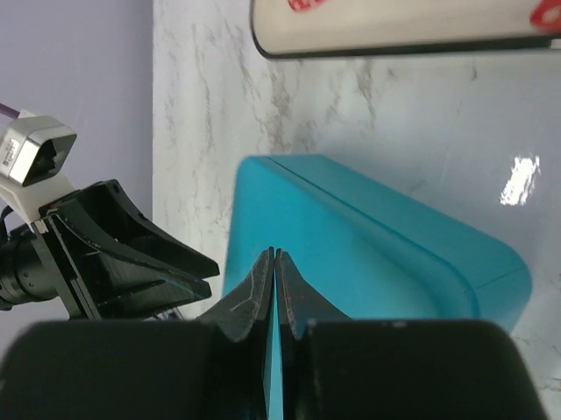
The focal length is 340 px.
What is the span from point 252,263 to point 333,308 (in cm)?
16.7

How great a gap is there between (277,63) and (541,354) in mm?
282

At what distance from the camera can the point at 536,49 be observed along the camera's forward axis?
0.139 m

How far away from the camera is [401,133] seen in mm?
213

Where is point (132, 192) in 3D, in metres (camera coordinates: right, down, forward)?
(-0.317, -0.041, 0.742)

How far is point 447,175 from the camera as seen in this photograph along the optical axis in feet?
0.628

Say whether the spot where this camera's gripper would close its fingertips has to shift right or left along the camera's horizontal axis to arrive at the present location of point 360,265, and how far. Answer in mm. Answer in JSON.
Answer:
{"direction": "right", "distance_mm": 40}

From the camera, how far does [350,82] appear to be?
0.243 metres

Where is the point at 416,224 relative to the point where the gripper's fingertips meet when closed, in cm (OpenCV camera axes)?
(7.1, -1.4, 2.3)

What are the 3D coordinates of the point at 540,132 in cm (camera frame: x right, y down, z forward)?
(11.9, -3.6, 15.4)

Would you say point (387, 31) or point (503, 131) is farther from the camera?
point (387, 31)

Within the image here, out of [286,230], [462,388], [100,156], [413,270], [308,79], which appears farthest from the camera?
[100,156]

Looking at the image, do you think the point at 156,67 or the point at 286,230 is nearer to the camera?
the point at 286,230

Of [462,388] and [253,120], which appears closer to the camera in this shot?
[462,388]

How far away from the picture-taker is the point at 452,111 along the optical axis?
7.30 inches

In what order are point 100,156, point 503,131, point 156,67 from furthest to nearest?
point 100,156 → point 156,67 → point 503,131

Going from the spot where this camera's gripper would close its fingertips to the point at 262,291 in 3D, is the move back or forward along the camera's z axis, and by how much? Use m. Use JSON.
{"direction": "back", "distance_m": 0.051}

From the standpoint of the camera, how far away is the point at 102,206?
27.6 centimetres

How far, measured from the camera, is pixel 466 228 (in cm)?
18.0

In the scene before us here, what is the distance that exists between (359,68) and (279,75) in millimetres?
97

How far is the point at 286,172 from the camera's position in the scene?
0.716ft

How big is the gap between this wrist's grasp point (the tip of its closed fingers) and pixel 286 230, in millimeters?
60

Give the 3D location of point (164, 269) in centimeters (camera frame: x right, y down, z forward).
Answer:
(-8.4, 4.3, 25.0)

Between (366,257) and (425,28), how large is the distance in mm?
134

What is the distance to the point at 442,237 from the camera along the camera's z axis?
0.163 meters

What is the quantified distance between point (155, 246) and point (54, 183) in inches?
3.46

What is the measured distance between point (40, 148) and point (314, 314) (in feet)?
0.760
